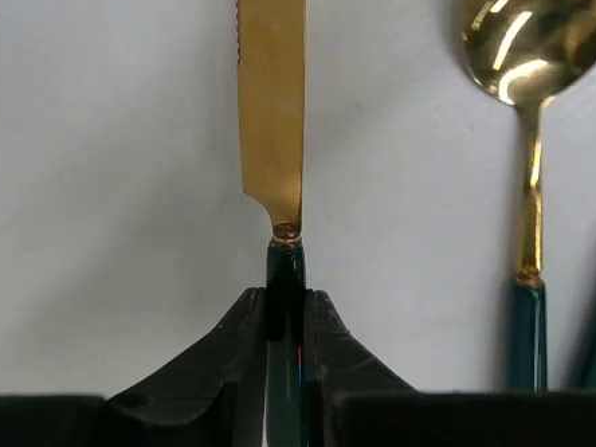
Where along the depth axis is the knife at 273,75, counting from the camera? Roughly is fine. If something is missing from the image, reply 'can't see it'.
114 millimetres
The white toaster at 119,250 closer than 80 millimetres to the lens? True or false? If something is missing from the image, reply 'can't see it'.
can't see it
